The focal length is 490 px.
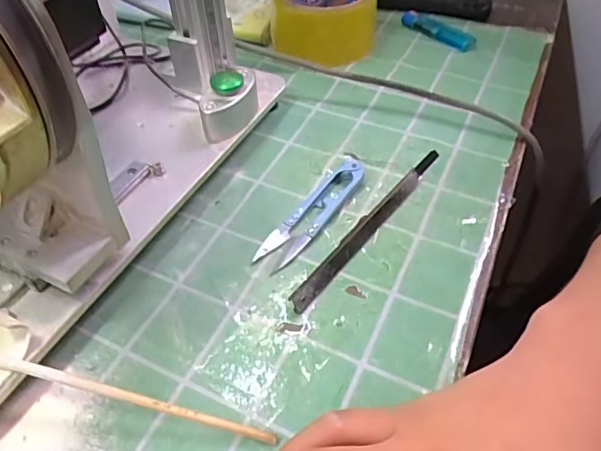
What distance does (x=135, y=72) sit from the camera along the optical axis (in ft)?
1.313

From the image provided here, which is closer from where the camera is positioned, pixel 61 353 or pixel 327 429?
pixel 327 429

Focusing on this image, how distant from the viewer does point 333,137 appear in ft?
1.244

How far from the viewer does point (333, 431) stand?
20.7cm

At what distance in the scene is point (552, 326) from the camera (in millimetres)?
207

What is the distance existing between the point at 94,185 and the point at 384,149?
21.1 centimetres

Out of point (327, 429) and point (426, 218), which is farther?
point (426, 218)

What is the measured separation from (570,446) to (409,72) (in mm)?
343

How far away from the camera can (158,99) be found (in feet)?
1.237

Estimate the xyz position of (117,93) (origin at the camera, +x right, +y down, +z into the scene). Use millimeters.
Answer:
(-144, -105, 390)

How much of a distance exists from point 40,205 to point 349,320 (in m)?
0.173

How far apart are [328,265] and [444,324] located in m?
0.070

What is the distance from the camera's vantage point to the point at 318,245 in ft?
0.996

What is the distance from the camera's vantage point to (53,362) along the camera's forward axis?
254mm

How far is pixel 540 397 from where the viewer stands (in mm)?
186

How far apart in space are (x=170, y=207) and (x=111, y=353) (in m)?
0.094

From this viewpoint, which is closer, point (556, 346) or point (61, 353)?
point (556, 346)

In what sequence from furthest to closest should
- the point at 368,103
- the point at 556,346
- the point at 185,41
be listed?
the point at 368,103
the point at 185,41
the point at 556,346

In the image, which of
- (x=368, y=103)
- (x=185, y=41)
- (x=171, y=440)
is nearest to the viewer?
(x=171, y=440)

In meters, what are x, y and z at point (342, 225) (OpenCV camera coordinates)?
(0.027, 0.000, 0.318)

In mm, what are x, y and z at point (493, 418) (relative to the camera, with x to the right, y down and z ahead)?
(74, 74, 190)

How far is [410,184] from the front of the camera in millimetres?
333

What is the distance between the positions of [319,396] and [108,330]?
120 millimetres
